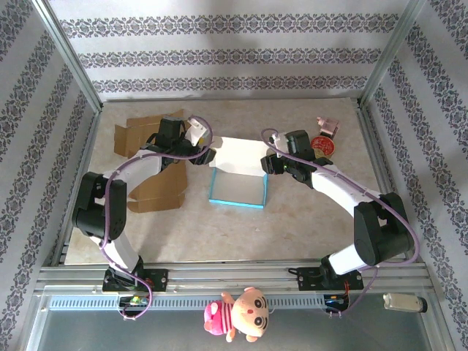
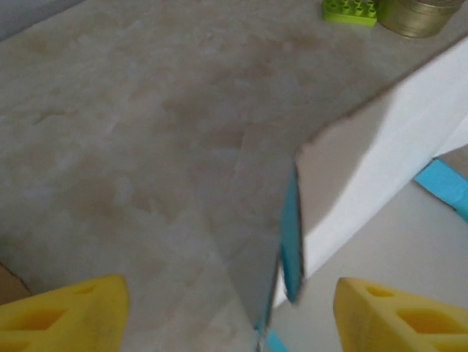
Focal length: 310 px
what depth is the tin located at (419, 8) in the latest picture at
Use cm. 34.9 centimeters
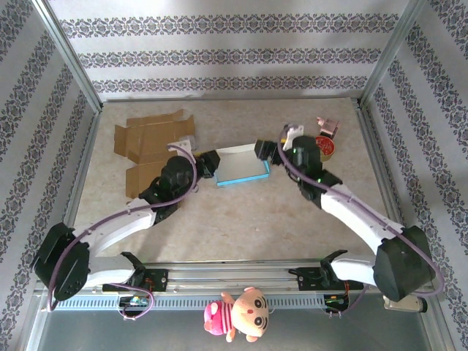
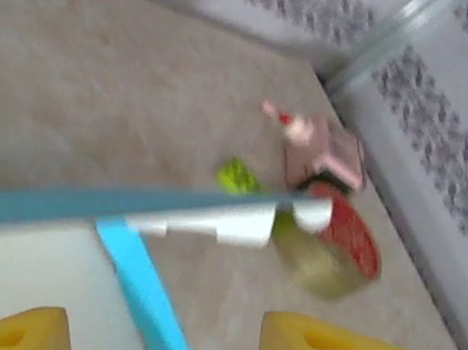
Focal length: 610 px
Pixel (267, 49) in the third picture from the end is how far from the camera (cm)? 33.8 centimeters
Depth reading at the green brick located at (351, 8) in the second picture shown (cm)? 37.4 centimeters
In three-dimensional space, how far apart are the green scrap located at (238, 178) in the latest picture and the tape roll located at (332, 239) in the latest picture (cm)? 9.5 centimeters
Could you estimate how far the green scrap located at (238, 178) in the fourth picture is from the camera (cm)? 53.6 centimeters
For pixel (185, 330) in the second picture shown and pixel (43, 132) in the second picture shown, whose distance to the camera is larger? pixel (43, 132) in the second picture shown
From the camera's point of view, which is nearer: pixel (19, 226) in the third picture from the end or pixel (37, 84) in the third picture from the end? pixel (19, 226) in the third picture from the end
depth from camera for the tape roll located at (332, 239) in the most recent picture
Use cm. 53.7 centimeters
